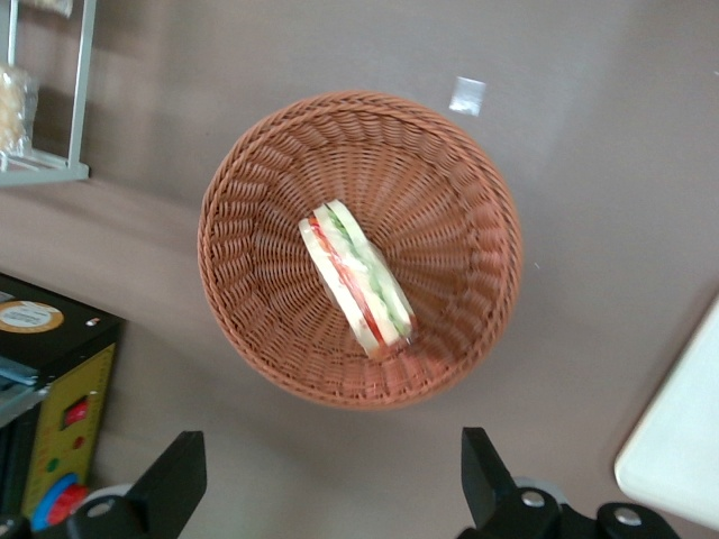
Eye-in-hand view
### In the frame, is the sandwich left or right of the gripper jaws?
Right

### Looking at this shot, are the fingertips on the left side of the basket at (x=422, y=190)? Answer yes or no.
Yes

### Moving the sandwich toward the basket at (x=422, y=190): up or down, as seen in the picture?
Up

